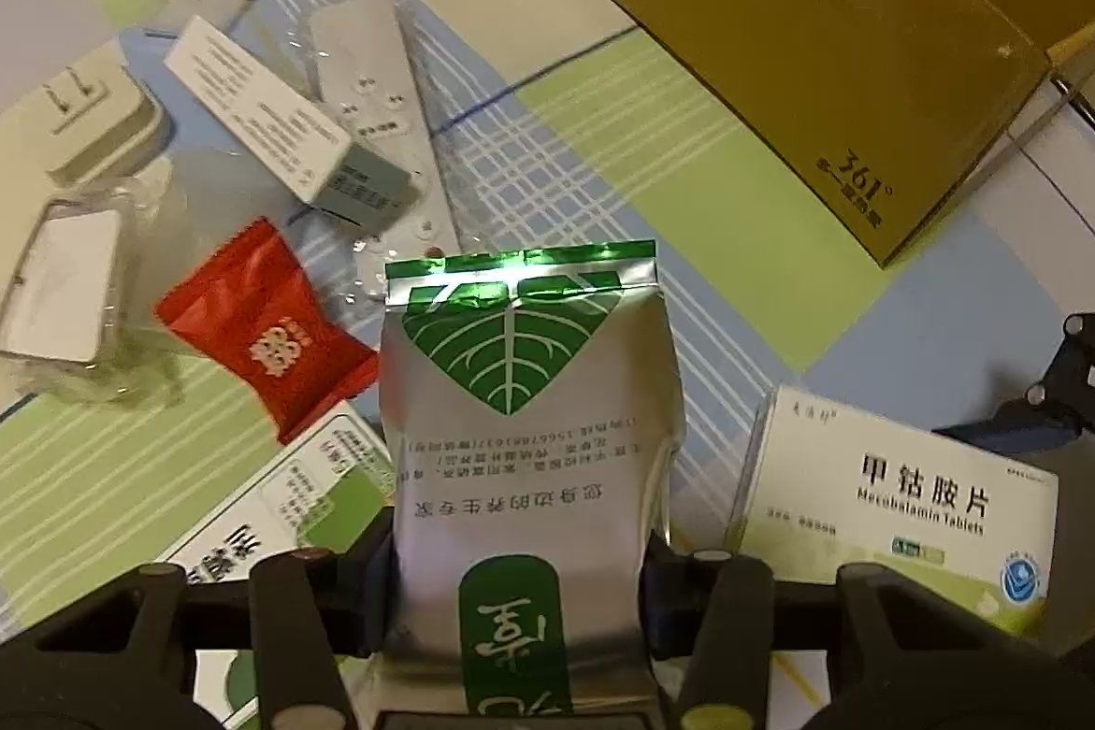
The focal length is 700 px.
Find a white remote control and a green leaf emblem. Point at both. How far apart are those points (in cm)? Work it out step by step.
White remote control: at (381, 116), depth ≈ 26.5 cm
Green leaf emblem: at (510, 348), depth ≈ 11.8 cm
Offset in the image plane ≈ 10.8 cm
Depth offset = 26.5 - 11.8 = 14.7 cm
Straight-line distance = √(offset in the image plane² + depth offset²) = √(10.8² + 14.7²) = 18.2 cm
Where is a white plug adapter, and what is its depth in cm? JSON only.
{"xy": [101, 125], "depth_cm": 24.7}
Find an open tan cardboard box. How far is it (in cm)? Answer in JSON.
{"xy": [810, 1], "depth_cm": 21.4}
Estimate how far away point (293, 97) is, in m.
0.220
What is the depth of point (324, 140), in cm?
21.2
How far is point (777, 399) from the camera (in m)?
0.214
